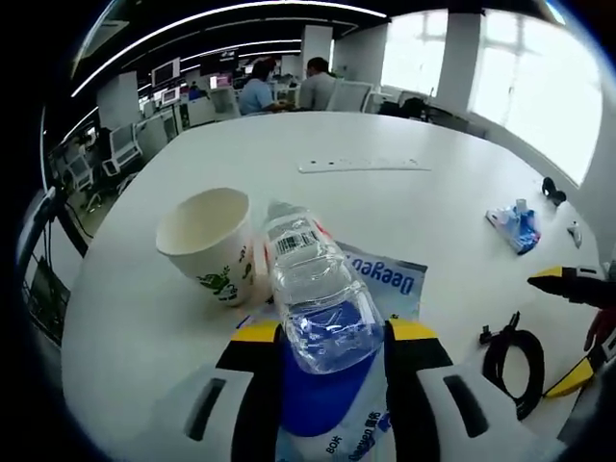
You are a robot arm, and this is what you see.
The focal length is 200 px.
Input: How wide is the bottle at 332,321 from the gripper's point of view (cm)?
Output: The bottle at 332,321: about 5.0 centimetres.
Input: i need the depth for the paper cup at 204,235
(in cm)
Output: 14.6 centimetres or so.
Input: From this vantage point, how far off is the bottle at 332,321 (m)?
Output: It's roughly 0.103 metres from the lens.
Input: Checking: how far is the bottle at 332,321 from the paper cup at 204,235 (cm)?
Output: Roughly 12.2 centimetres.
